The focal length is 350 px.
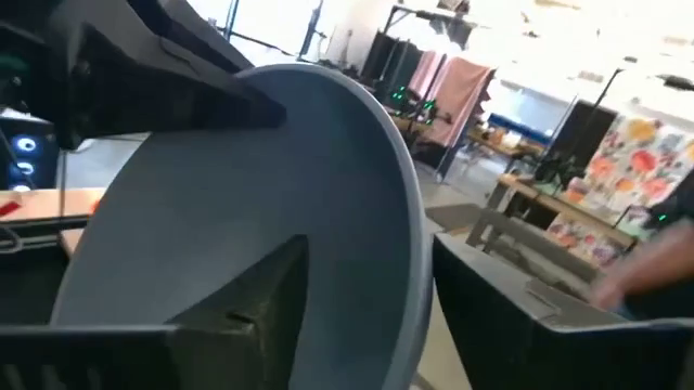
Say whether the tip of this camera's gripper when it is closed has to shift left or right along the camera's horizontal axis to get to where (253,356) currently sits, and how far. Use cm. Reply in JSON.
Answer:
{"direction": "left", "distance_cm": 2.5}

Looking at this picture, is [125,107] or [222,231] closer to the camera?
[125,107]

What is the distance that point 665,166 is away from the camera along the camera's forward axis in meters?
3.339

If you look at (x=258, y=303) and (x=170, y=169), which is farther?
(x=170, y=169)

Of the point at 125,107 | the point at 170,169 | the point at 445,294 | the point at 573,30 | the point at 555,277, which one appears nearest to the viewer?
the point at 445,294

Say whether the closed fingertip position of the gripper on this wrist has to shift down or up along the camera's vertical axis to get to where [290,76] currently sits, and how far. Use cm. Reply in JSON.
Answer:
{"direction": "up", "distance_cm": 6.7}

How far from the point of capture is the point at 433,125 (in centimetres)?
410.9

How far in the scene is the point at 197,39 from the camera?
0.141 m

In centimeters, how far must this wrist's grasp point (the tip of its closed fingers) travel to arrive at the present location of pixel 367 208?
2.8

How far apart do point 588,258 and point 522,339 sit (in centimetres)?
316.4

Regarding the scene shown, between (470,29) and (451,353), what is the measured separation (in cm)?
390.9

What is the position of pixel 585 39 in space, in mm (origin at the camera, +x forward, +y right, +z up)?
(3908, 2693, 1755)

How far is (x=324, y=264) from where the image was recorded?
143mm

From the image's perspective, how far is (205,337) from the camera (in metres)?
0.041

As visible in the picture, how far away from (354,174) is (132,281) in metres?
0.112

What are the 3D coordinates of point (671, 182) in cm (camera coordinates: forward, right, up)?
(330.3, 309.5, 13.0)

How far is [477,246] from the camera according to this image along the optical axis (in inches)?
110.79

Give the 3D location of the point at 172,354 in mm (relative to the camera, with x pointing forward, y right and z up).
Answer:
(34, -17, -15)

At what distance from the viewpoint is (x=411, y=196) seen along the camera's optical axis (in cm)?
8.9

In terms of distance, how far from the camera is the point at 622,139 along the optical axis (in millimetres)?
3538

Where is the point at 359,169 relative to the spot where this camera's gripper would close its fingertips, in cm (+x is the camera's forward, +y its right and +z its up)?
(2.8, -0.5, 2.9)

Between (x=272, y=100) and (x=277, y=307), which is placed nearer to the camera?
(x=277, y=307)

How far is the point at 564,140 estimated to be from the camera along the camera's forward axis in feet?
11.305

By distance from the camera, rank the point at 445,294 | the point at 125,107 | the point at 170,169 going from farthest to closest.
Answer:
the point at 170,169, the point at 125,107, the point at 445,294

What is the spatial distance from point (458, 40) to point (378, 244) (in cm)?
491.3

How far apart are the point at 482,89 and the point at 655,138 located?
170.4 centimetres

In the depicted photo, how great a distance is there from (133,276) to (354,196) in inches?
4.24
